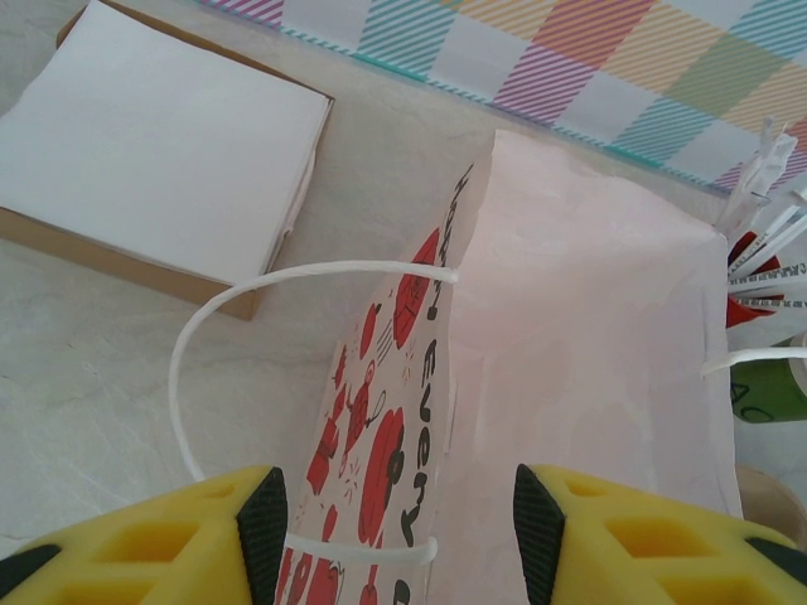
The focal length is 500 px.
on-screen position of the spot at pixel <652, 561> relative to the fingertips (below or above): Below
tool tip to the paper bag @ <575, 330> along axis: 6.9 inches
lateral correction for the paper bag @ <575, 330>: Right
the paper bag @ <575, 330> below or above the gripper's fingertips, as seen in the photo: Above
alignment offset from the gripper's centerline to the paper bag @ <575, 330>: Right: 4.0 inches, down: 2.5 inches
